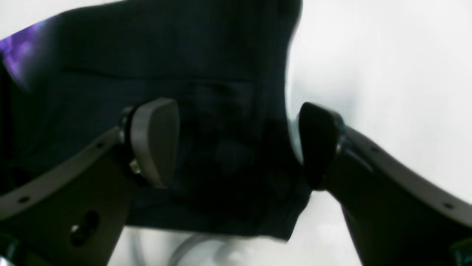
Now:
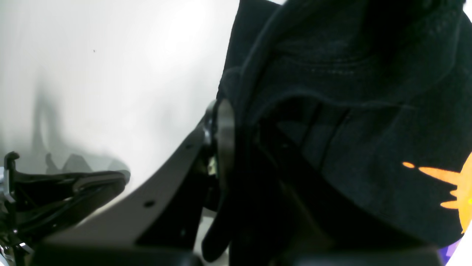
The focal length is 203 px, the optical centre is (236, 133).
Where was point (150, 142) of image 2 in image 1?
out of view
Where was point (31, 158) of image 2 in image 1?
out of view
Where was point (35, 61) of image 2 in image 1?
out of view
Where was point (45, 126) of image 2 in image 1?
out of view
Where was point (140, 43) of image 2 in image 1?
out of view
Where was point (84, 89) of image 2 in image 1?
out of view
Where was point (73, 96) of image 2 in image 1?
out of view
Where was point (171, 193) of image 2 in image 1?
on the gripper
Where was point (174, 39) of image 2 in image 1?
out of view
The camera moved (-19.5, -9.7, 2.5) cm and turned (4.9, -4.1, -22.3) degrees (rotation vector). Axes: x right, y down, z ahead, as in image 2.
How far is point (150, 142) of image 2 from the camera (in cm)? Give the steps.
Same point in image 1: out of view, so can't triangulate
Depth by eye ≈ 22.1 cm
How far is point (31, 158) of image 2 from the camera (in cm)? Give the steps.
Same point in image 1: out of view, so can't triangulate
Depth by eye ≈ 27.5 cm
